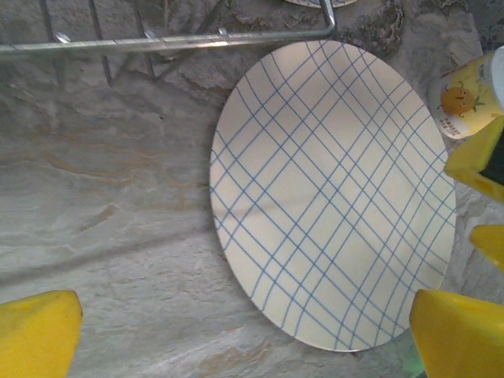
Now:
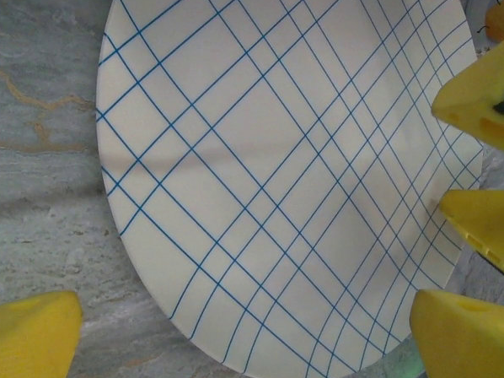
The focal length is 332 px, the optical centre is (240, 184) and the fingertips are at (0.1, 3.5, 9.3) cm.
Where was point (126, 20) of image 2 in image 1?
[220, 141]
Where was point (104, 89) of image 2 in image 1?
[213, 176]
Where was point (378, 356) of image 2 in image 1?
[387, 338]
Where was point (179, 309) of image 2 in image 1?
[255, 293]
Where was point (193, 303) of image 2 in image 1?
[262, 291]
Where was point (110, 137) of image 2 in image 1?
[216, 200]
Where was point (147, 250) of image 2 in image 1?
[236, 259]
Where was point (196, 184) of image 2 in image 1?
[258, 223]
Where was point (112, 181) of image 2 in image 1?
[218, 222]
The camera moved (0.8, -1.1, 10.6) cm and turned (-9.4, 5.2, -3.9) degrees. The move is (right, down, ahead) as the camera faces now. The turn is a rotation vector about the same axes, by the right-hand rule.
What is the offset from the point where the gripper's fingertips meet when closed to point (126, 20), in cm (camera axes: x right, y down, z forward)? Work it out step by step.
In image 1: (220, 141)
Lens distortion: small
Without the rotation = (220, 141) rotated by (9.4, -5.2, 3.9) degrees = (193, 81)
Parallax in x = 193 - 126 = 67 px
Pixels from centre = 193 - 240 = -47 px
Depth = (focal length * move right - pixels from centre * move ahead) / parallax = (332 * 0.8 - (-47) * 10.6) / 67 = (265.6 - (-498.2)) / 67 = 763.8 / 67 = 11.4 cm
Right of the camera = (x - centre x) * depth / focal length = (126 - 240) * 11.4 / 332 = -3.9 cm
Down from the camera = (y - centre y) * depth / focal length = (20 - 184) * 11.4 / 332 = -5.6 cm
From the fingertips = (right, down, depth) - fingertips = (-3.9, -5.6, 11.4) - (0.1, 3.5, 9.3) = (-4.0, -9.1, 2.1) cm
If I closed now, would that point be between the fingertips? no
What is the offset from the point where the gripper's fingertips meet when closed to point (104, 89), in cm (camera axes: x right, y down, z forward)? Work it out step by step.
In image 1: (213, 176)
Lens distortion: small
Without the rotation = (213, 176) rotated by (9.4, -5.2, 3.9) degrees = (184, 117)
Parallax in x = 184 - 104 = 80 px
Pixels from centre = 184 - 240 = -56 px
Depth = (focal length * move right - pixels from centre * move ahead) / parallax = (332 * 0.8 - (-56) * 10.6) / 80 = (265.6 - (-593.6)) / 80 = 859.2 / 80 = 10.7 cm
Right of the camera = (x - centre x) * depth / focal length = (104 - 240) * 10.7 / 332 = -4.4 cm
Down from the camera = (y - centre y) * depth / focal length = (89 - 184) * 10.7 / 332 = -3.1 cm
From the fingertips = (right, down, depth) - fingertips = (-4.4, -3.1, 10.7) - (0.1, 3.5, 9.3) = (-4.5, -6.6, 1.4) cm
If I closed now, would that point be between the fingertips? no
